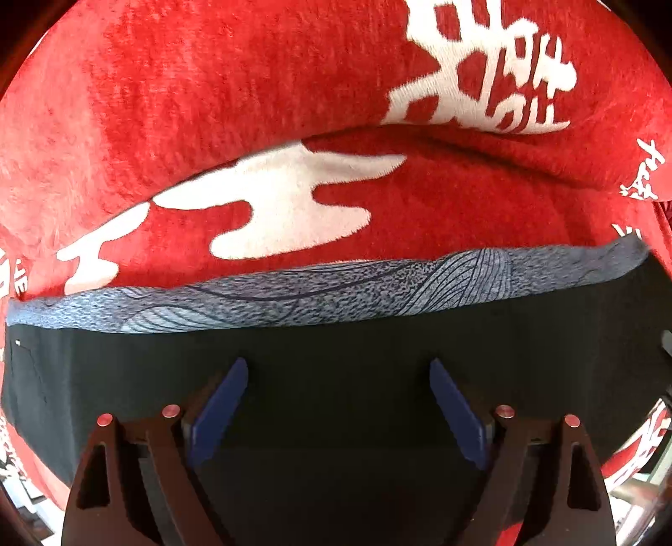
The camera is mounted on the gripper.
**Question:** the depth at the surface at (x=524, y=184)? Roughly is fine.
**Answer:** 5 in

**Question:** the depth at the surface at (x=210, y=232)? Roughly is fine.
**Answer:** 5 in

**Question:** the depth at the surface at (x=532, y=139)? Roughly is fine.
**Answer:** 5 in

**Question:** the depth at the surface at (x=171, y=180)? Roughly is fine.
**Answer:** 5 in

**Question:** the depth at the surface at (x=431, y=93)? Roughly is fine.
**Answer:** 4 in

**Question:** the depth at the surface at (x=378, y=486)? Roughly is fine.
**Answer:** 4 in

